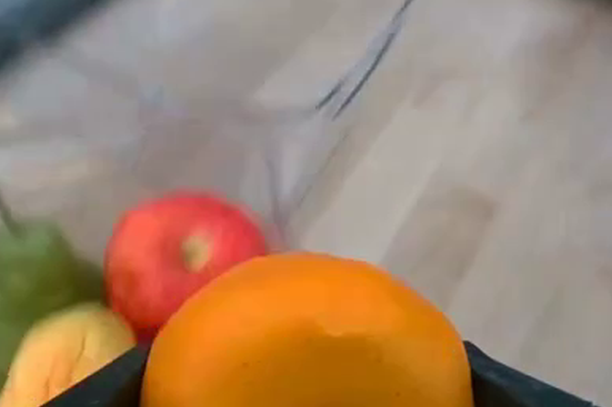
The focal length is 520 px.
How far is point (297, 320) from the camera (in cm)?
7.8
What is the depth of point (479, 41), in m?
0.417
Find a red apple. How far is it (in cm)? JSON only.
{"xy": [184, 236], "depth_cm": 21.1}
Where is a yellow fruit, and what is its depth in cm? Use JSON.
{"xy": [75, 341], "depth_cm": 17.5}
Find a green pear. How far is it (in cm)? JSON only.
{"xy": [26, 277], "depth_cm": 19.8}
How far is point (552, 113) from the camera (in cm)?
38.0
